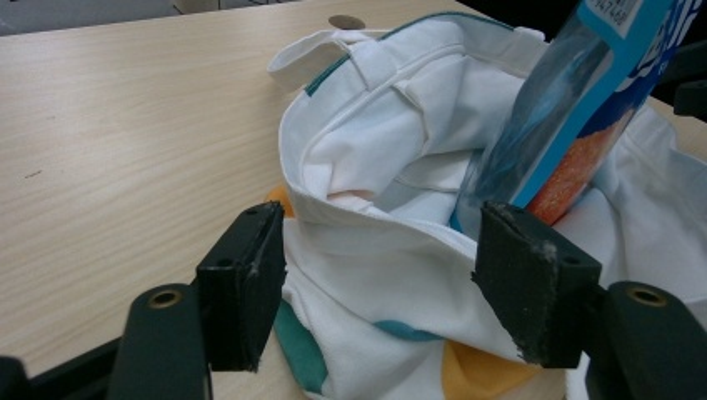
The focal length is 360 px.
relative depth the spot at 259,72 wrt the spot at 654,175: 108 millimeters
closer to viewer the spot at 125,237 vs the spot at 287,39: The spot at 125,237
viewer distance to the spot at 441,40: 244 millimeters
